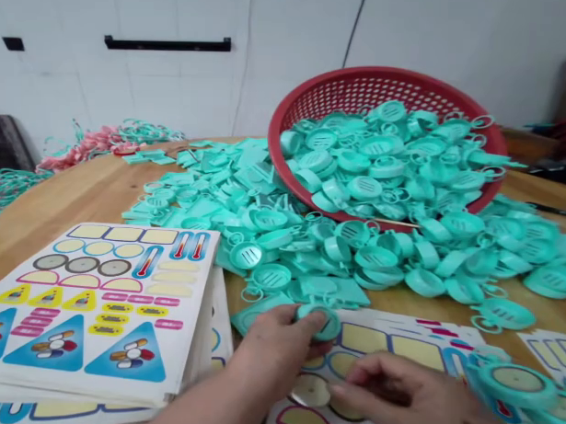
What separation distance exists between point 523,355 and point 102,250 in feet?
1.622

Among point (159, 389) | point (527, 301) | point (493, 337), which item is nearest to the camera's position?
point (159, 389)

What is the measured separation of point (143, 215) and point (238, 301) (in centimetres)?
27.9

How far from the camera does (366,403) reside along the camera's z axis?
0.656 feet

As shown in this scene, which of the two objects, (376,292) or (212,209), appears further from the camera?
(212,209)

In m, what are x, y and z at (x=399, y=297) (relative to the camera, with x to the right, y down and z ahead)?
(0.148, 0.151, 0.411)

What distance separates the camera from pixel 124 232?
363mm

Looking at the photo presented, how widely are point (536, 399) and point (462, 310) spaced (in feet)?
0.453

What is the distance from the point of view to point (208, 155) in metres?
0.756

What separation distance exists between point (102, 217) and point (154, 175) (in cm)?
26.6

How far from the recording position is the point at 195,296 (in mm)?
271

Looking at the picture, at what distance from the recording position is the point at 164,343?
213mm

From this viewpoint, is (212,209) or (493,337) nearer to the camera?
(493,337)

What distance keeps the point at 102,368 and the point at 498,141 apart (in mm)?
699

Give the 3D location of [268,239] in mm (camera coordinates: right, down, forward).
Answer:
(-22, 50, 392)

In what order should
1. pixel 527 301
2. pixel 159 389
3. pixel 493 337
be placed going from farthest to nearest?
pixel 527 301, pixel 493 337, pixel 159 389

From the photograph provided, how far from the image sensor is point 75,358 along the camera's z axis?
180 millimetres

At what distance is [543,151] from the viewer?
1720 mm

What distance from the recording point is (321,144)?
502mm

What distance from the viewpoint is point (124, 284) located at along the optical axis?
0.882 ft

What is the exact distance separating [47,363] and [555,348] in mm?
507

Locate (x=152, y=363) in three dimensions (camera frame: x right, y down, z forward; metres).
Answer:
(-0.100, 0.157, 0.193)
